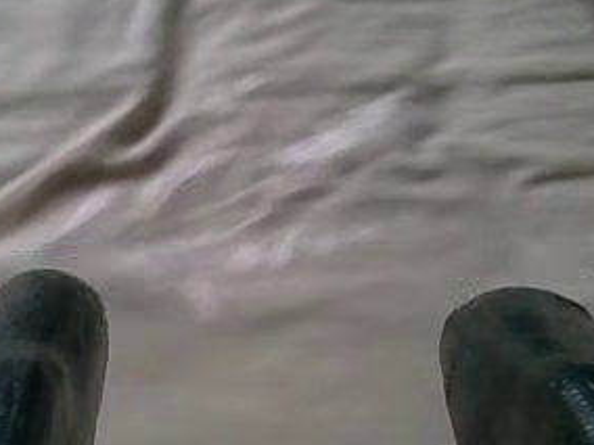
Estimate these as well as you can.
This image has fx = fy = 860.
Q1. What's the distance from my viewpoint to point (245, 289)?
A. 14.5 inches B. 7.7 inches
A1. A

Q2. Give me the range from the camera to point (32, 245).
A. 15.0 inches B. 9.6 inches
A2. A

Q3. Is point (331, 297) in excess of 30 inches from the lens?
A. No B. Yes
A3. A

Q4. Which sits further from the lens, point (379, 176) or point (189, 358)?
A. point (189, 358) B. point (379, 176)
A4. B

Q5. How much distance separates the camera from point (164, 339)?
A. 28.8 inches B. 13.9 inches
A5. B

Q6. Please report the distance between the lens and point (448, 258).
A. 29.2 inches B. 14.9 inches
A6. B

